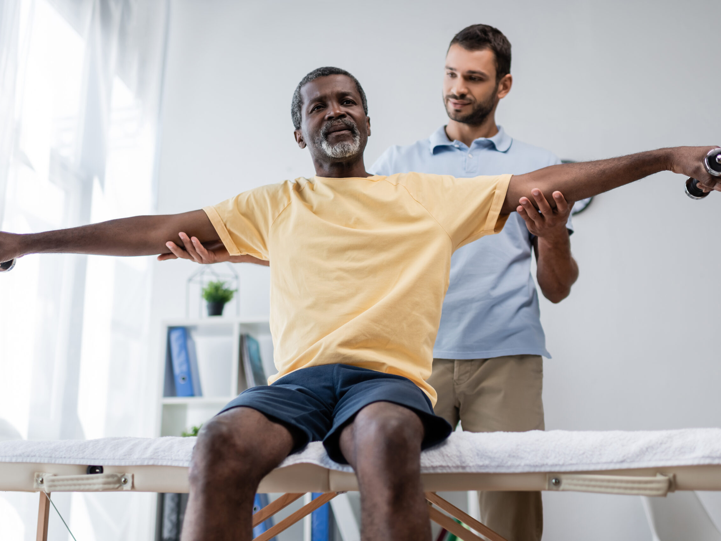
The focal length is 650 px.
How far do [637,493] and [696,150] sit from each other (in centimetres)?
60

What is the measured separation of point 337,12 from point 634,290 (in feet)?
5.78

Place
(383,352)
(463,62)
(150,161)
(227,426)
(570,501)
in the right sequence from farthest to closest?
(150,161) > (570,501) > (463,62) > (383,352) > (227,426)

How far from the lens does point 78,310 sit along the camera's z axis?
2.29 meters

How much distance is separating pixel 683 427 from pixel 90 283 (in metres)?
2.21

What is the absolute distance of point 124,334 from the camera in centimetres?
263

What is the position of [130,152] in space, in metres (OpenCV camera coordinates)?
(-0.97, -0.50, 2.73)

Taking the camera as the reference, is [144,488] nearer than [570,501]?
Yes

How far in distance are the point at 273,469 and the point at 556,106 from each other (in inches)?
84.4

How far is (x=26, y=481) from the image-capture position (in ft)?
3.78

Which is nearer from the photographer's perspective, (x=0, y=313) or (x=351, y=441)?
(x=351, y=441)

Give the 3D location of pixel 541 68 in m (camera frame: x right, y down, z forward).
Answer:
(0.75, -0.84, 2.72)

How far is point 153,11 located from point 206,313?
1388mm

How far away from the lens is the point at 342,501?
2.29 metres

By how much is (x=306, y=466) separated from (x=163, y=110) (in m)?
2.37

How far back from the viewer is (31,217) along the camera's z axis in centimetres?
206

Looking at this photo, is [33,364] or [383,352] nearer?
[383,352]

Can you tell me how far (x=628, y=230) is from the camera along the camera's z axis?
2.55 metres

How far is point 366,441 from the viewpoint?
3.09ft

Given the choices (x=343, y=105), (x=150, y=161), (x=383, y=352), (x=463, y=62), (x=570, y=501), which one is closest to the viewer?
(x=383, y=352)

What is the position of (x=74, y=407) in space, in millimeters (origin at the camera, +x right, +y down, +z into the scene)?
(-995, 475, 2241)

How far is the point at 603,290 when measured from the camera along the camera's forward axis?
99.2 inches

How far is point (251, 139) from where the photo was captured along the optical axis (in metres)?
2.94
